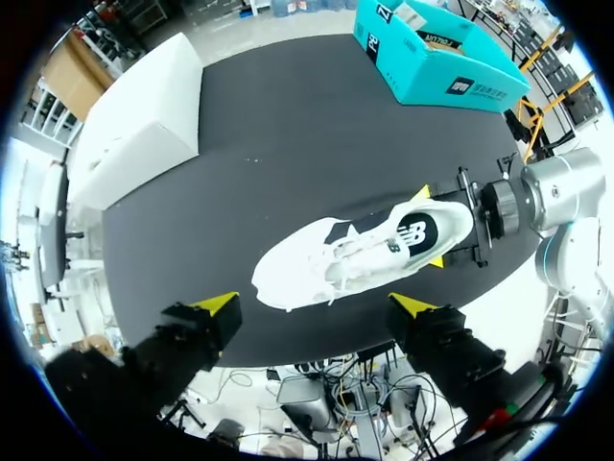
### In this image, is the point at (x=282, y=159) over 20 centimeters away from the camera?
Yes.

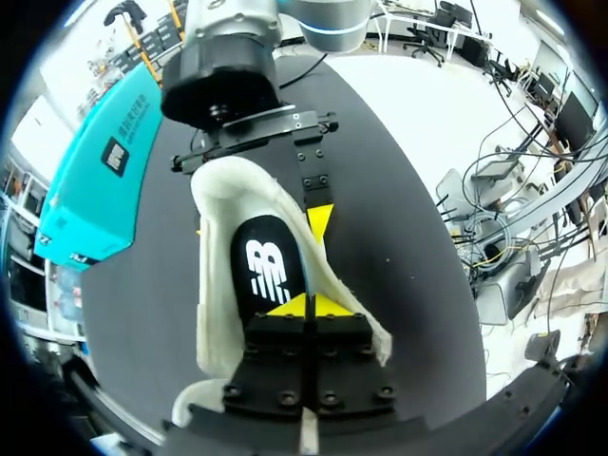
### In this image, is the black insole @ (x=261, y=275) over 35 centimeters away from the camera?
No.

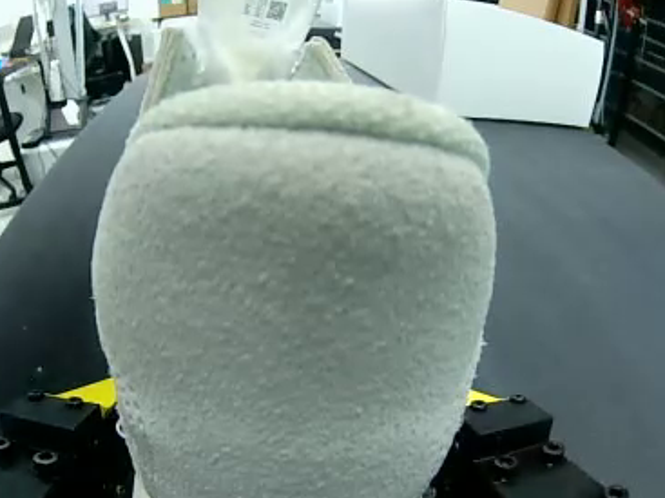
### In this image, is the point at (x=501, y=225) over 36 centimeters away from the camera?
No.

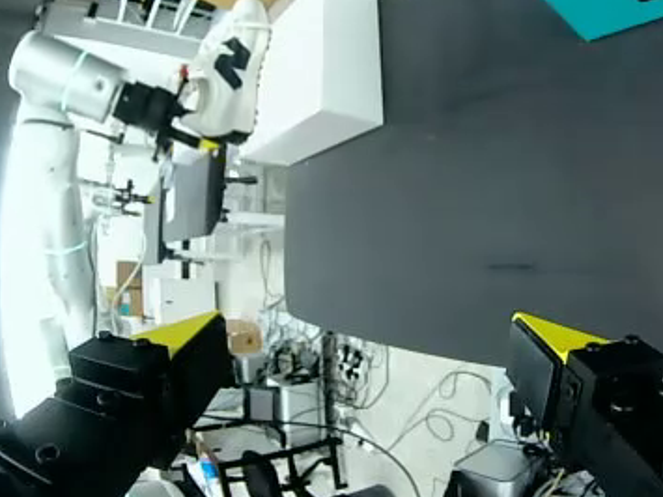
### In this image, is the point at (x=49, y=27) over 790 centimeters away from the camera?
No.

